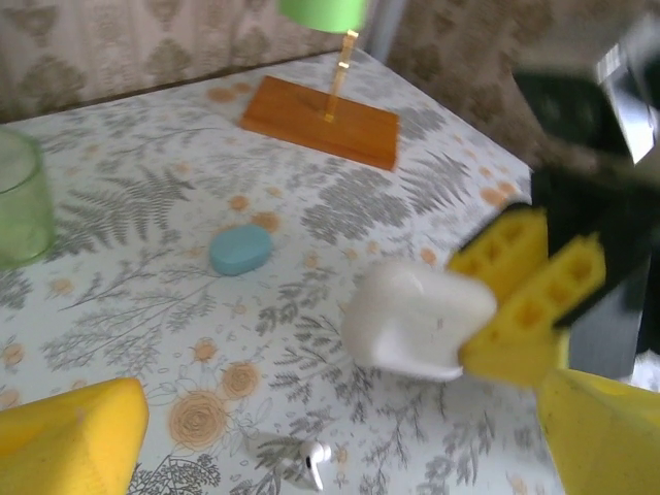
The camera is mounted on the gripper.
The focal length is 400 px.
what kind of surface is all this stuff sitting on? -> it's a white surface printed with orange flowers and grey ferns and leaves.
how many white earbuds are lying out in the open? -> just one
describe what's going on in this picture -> a yellow and black gripper on the right is holding a blurry white rounded object that looks like a case, above a floral-patterned surface. a small blue rounded object and a white earbud lie nearby, with a green glass on the left and a wooden-based lamp with a green shade at the back. patterned wallpaper is visible behind it all.
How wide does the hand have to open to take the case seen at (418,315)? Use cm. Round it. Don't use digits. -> five centimetres
